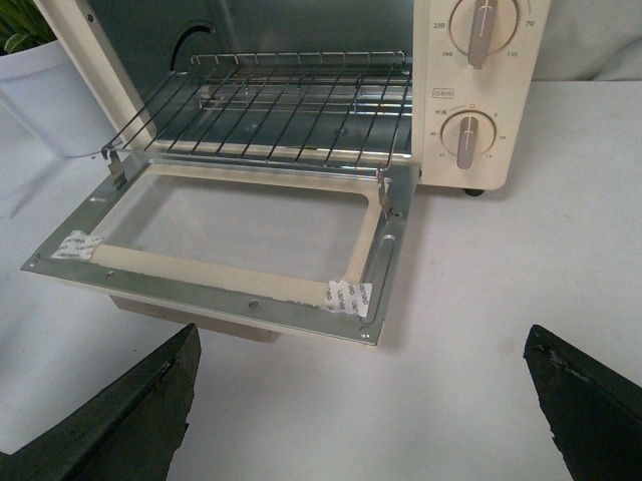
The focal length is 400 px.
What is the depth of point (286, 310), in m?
0.246
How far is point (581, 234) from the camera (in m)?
0.302
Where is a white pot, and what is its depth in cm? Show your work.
Position in the image: (45, 92)
Endpoints: (17, 53), (82, 155)
Span in the image = √((82 − 17)² + (155 − 53)²) = 121 px
Real span ≈ 12.8 cm
Depth = focal length × real span ÷ span in the image = 400 × 12.8 ÷ 121 = 42.3 cm
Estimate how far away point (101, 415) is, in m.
0.067
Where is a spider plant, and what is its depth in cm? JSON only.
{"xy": [25, 30], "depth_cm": 40.9}
